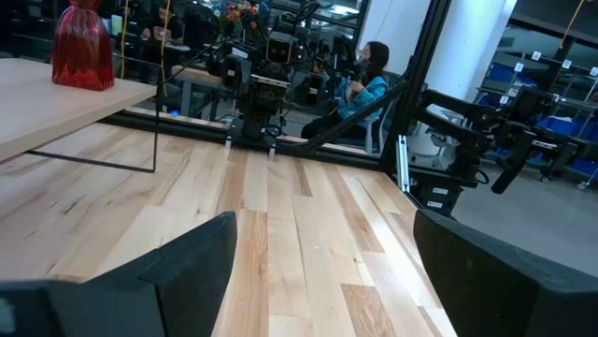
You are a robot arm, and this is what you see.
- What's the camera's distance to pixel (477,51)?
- 144.3 inches
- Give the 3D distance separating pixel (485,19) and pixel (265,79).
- 160.0 inches
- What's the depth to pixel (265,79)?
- 22.8 inches
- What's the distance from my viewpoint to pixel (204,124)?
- 30.9 inches
